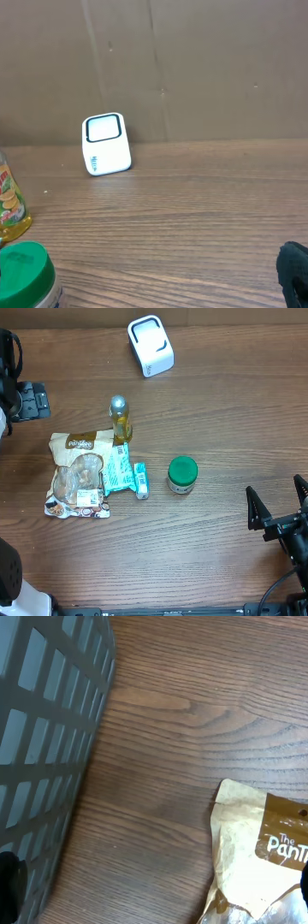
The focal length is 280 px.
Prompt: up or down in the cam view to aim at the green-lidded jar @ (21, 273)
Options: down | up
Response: down

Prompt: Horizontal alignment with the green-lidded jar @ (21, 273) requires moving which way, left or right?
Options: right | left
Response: left

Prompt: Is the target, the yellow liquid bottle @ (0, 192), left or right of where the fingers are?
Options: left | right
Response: left

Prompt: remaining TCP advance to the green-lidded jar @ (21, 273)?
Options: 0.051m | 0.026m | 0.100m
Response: 0.100m

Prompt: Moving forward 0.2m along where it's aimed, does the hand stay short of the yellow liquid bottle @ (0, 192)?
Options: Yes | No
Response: Yes

